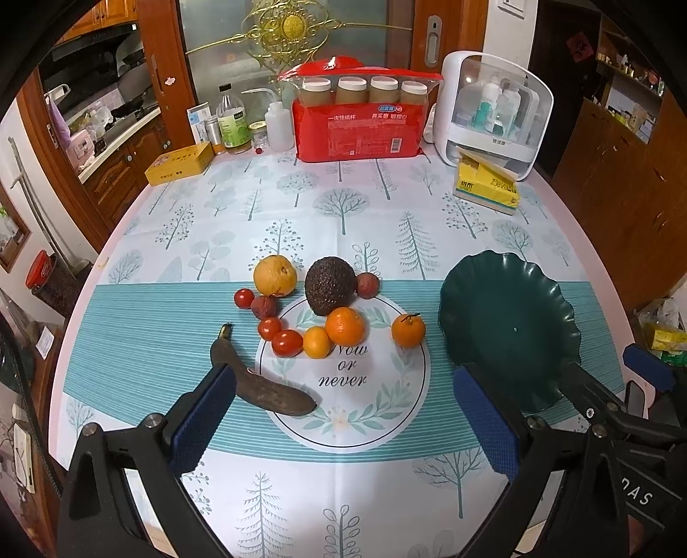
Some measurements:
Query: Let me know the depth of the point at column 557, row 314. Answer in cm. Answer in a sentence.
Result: The distance from the camera to the point at column 557, row 314 is 30 centimeters.
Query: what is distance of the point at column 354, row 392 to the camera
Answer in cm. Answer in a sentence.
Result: The distance between the lens and the point at column 354, row 392 is 27 centimeters.
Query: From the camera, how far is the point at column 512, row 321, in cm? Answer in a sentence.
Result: The range from the camera to the point at column 512, row 321 is 30 centimeters.
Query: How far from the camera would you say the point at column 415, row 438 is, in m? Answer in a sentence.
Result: The camera sees the point at column 415, row 438 at a depth of 0.24 meters.
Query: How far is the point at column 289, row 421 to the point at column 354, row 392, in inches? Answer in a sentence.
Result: A string stretched from the point at column 289, row 421 to the point at column 354, row 392 would measure 3 inches.
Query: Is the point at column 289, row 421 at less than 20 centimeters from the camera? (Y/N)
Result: N
